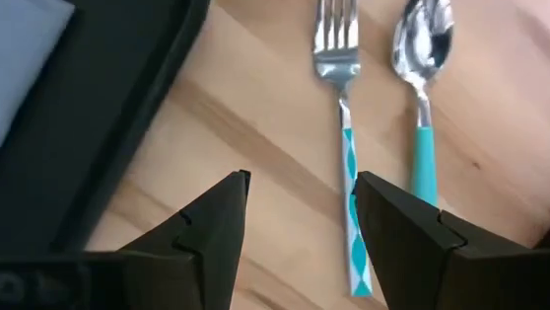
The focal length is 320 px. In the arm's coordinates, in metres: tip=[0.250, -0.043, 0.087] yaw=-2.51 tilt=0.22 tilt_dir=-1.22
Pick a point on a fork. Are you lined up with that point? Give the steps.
Fork: at (334, 51)
Where the gripper would land: (285, 141)
Gap right in the image ≈ 0.031 m
Gap up in the image ≈ 0.057 m
Image right, in the arm's axes = (cos(yaw), sin(yaw)) = (cos(-2.51), sin(-2.51)) = (-0.807, -0.590)
Image up, in the arm's axes = (-sin(yaw), cos(yaw)) = (0.590, -0.807)
Move = gap right · image right + gap up · image up = 0.031 · (-0.807, -0.590) + 0.057 · (0.590, -0.807) = (0.009, -0.064) m
Goal = tip + move = (0.250, -0.043) + (0.009, -0.064) = (0.259, -0.107) m
Distance to move = √(0.009² + (-0.064)²) = 0.065 m
Lined up (within 0.02 m)? 0.065 ≥ 0.02, so no
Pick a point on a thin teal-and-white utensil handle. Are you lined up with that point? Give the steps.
Thin teal-and-white utensil handle: at (361, 286)
Where the gripper would land: (285, 141)
Gap right in the image ≈ 0.055 m
Gap up in the image ≈ -0.106 m
Image right, in the arm's axes = (cos(yaw), sin(yaw)) = (cos(-2.51), sin(-2.51)) = (-0.807, -0.590)
Image up, in the arm's axes = (-sin(yaw), cos(yaw)) = (0.590, -0.807)
Move = gap right · image right + gap up · image up = 0.055 · (-0.807, -0.590) + (-0.106) · (0.590, -0.807) = (-0.107, 0.053) m
Goal = tip + move = (0.250, -0.043) + (-0.107, 0.053) = (0.143, 0.010) m
Distance to move = √((-0.107)² + 0.053²) = 0.119 m
Lined up (within 0.02 m)? 0.119 ≥ 0.02, so no
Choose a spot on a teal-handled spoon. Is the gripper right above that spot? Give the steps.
Teal-handled spoon: at (422, 39)
Where the gripper would land: (285, 141)
Gap right in the image ≈ 0.082 m
Gap up in the image ≈ 0.064 m
Image right, in the arm's axes = (cos(yaw), sin(yaw)) = (cos(-2.51), sin(-2.51)) = (-0.807, -0.590)
Image up, in the arm's axes = (-sin(yaw), cos(yaw)) = (0.590, -0.807)
Move = gap right · image right + gap up · image up = 0.082 · (-0.807, -0.590) + 0.064 · (0.590, -0.807) = (-0.028, -0.100) m
Goal = tip + move = (0.250, -0.043) + (-0.028, -0.100) = (0.222, -0.143) m
Distance to move = √((-0.028)² + (-0.100)²) = 0.104 m
Lined up (within 0.02 m)? 0.104 ≥ 0.02, so no
